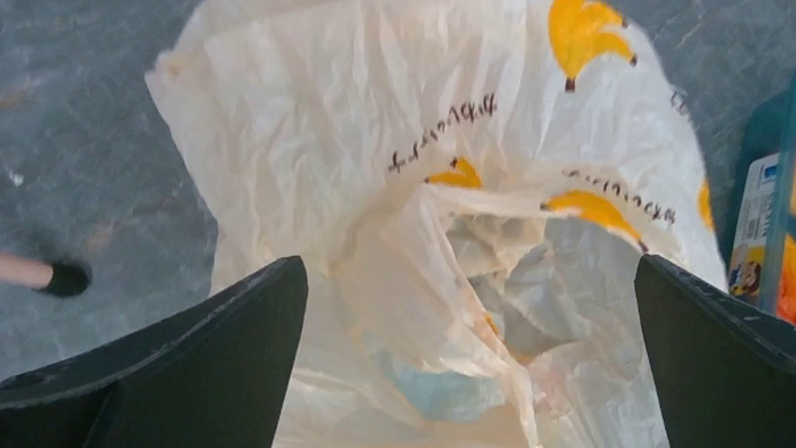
Input: Does the direction the gripper faces take it within 4 cm of the plastic bag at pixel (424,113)? (yes/no)
Output: no
Input: fingertips to the plastic bag, forward component along the tool axis only? No need to be exact. Tell me briefly.
Output: Still 13 cm.
